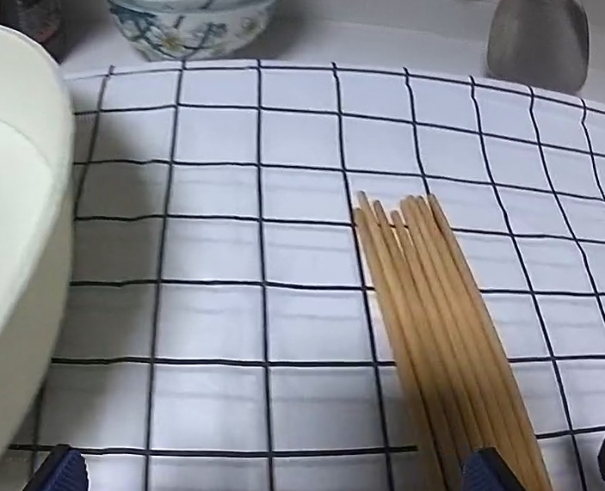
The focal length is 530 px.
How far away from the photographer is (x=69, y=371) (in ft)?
0.646

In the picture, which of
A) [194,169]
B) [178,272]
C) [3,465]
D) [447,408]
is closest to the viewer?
[3,465]

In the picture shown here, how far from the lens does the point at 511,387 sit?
0.220 meters

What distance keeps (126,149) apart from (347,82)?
138 millimetres

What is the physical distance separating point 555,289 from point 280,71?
0.204 m

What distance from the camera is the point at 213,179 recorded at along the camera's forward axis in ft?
0.898

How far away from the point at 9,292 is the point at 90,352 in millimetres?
84

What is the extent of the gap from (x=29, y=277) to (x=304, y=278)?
135 mm

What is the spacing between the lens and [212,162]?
0.920ft

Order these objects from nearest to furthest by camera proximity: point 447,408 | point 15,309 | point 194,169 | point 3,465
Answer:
point 15,309
point 3,465
point 447,408
point 194,169

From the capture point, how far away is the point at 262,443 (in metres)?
0.193

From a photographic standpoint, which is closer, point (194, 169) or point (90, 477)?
point (90, 477)

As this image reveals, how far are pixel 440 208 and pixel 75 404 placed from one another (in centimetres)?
20.7

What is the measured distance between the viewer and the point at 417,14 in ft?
1.365

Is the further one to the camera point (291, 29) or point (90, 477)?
point (291, 29)

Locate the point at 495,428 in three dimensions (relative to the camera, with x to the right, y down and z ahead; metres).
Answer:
(0.084, 0.076, 0.207)

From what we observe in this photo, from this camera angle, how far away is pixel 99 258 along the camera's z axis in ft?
0.767

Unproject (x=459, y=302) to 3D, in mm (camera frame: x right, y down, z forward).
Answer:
(76, 26, 245)

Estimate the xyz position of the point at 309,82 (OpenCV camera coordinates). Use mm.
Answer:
(5, -99, 312)

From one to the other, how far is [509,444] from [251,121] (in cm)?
21.5

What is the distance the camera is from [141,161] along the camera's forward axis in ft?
0.898

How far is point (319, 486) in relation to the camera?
185 millimetres
